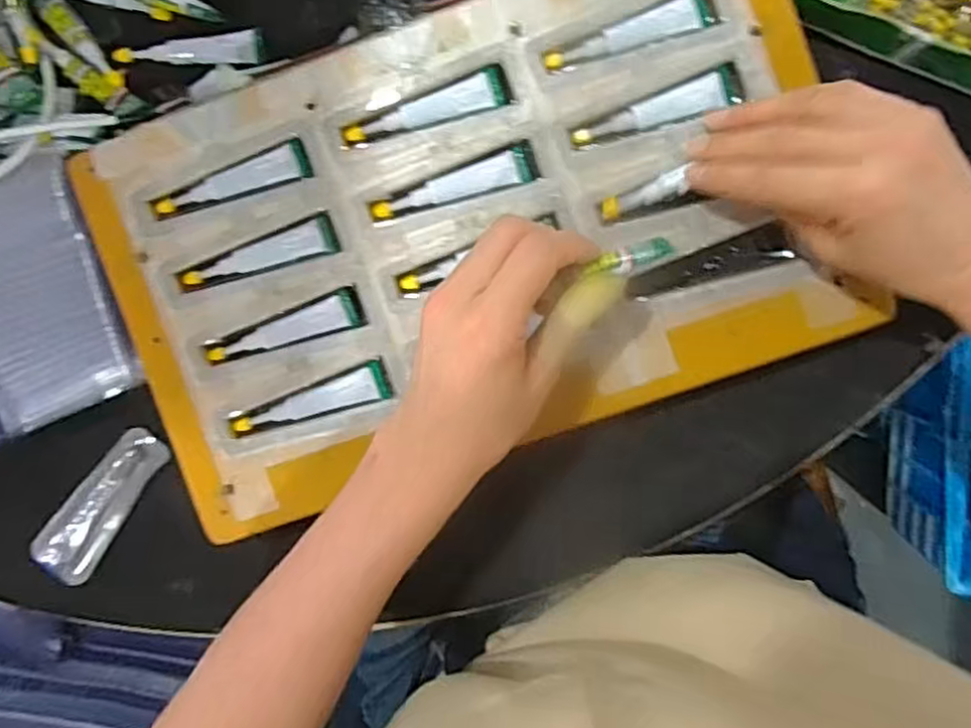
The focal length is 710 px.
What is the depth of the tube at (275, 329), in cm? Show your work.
Edge pixels: (202, 350), (361, 305)
True span ≈ 8.9 cm
Span in the image = √((361 − 202)² + (350 − 305)²) = 165 px
Distance = focal length × true span ÷ span in the image = 710 × 8.9 ÷ 165 = 38.3 cm
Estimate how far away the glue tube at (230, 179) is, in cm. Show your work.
Edge pixels: (153, 215), (307, 154)
True span ≈ 8.9 cm
Span in the image = √((307 − 153)² + (215 − 154)²) = 166 px
Distance = focal length × true span ÷ span in the image = 710 × 8.9 ÷ 166 = 38.1 cm
